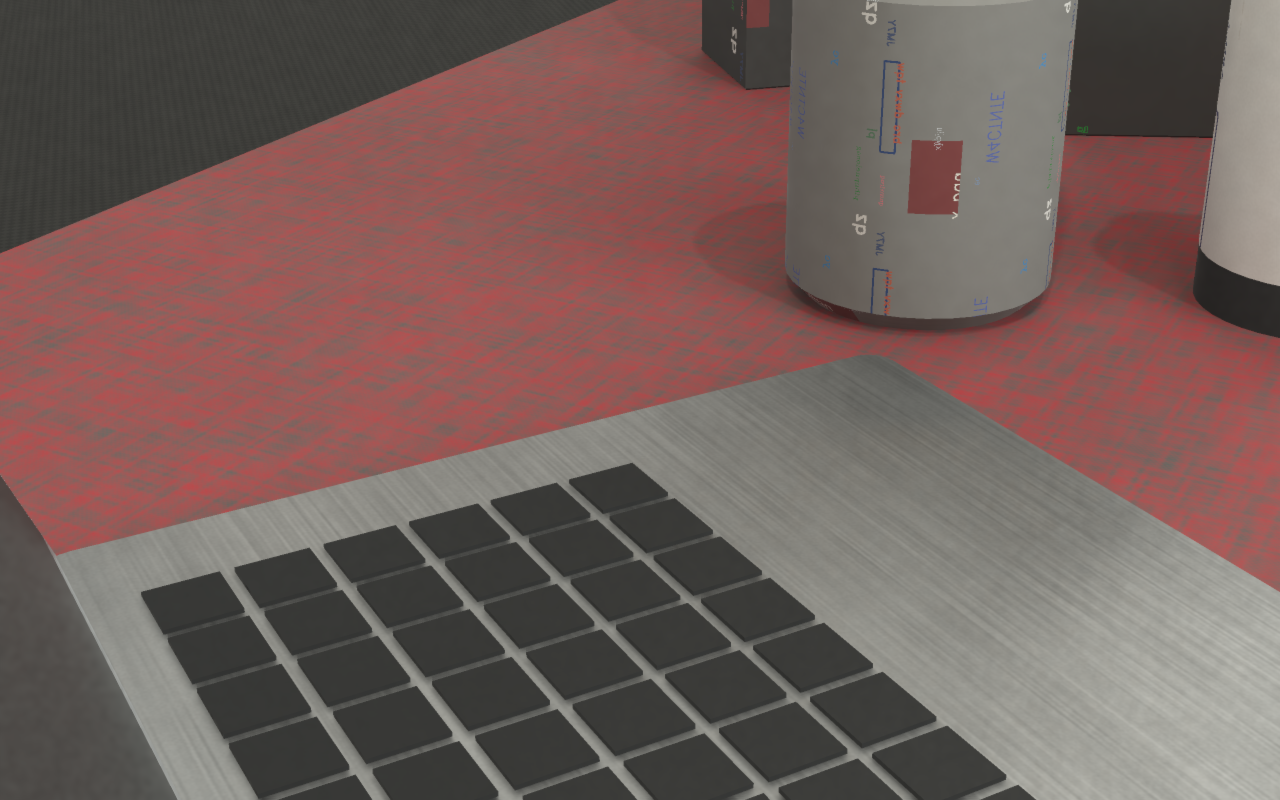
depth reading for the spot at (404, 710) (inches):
12.6
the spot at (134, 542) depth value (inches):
14.8
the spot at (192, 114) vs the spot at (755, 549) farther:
spot at (192, 114)
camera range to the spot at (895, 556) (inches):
14.5
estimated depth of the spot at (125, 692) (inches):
12.8
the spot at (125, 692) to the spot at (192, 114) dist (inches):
147.5
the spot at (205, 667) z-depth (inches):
13.1
